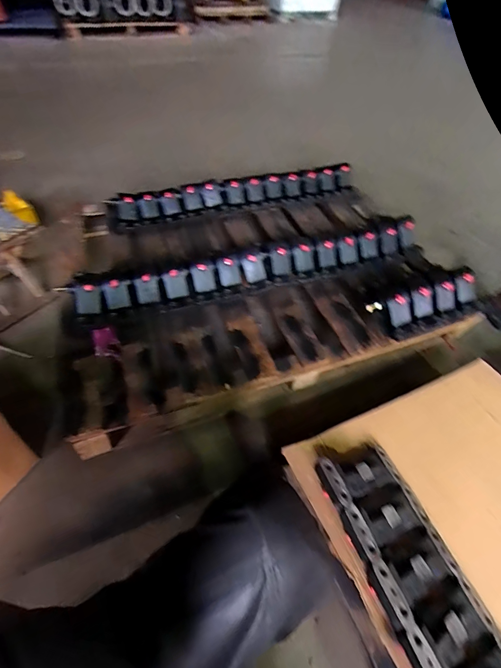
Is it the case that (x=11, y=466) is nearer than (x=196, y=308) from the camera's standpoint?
Yes

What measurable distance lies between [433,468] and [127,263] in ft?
3.759

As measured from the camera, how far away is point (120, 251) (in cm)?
144.2

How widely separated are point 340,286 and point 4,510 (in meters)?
1.057

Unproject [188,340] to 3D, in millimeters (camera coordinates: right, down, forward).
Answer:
(-173, 19, 989)

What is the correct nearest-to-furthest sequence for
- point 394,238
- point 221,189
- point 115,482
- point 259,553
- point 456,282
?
point 259,553, point 115,482, point 456,282, point 394,238, point 221,189

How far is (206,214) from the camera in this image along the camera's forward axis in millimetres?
1413

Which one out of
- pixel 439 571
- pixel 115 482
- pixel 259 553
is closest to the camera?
pixel 259 553

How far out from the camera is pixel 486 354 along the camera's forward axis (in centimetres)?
116.7

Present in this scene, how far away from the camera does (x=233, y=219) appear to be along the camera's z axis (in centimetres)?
139.3

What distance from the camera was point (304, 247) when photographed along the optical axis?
1.139m

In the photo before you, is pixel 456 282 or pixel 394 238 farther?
pixel 394 238

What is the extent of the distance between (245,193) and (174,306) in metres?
0.692

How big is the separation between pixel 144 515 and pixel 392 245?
1.104 metres

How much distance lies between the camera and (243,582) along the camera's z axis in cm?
32.4

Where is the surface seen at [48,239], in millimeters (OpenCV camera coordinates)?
(-784, -366, 1375)

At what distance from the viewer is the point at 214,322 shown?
3.683ft

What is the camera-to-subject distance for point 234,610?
12.65 inches

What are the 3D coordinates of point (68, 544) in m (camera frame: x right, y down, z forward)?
(-0.394, 0.455, 0.769)

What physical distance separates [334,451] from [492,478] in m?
0.351

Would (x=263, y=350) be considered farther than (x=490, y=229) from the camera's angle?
No

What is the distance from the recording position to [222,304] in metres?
1.105

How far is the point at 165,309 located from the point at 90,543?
60.7cm
